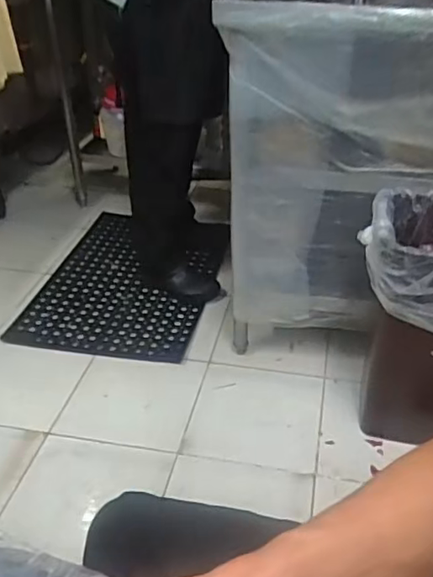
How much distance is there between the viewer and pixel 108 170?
2.268 meters

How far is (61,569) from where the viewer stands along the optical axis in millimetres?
505

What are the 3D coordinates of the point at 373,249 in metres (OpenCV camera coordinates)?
(0.288, -0.071, 1.017)

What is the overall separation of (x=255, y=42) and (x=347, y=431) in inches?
33.01

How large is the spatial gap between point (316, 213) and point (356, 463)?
54.3 cm

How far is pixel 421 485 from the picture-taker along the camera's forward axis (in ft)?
1.165

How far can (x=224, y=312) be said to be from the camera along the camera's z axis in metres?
1.592

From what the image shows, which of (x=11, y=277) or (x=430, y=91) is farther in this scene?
(x=11, y=277)

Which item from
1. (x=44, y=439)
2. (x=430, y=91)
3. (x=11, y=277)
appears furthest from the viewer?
(x=11, y=277)

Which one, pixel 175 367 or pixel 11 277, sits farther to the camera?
pixel 11 277

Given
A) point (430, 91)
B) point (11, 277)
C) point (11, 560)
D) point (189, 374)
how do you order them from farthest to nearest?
1. point (11, 277)
2. point (189, 374)
3. point (430, 91)
4. point (11, 560)

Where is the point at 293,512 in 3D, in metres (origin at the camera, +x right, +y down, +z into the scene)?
(0.161, 0.466, 1.153)

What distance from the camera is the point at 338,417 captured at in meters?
1.300

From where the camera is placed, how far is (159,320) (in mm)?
1604

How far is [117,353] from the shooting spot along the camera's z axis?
4.917 ft

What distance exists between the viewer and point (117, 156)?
6.953 feet

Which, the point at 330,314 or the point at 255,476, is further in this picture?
the point at 330,314

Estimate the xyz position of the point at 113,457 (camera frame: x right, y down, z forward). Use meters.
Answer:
(-0.221, 0.364, 1.217)

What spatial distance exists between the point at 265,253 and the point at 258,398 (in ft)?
1.155

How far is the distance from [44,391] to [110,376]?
0.603 ft

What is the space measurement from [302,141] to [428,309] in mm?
417

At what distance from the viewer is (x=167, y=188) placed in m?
1.772

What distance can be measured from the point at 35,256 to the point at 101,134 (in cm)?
61.0
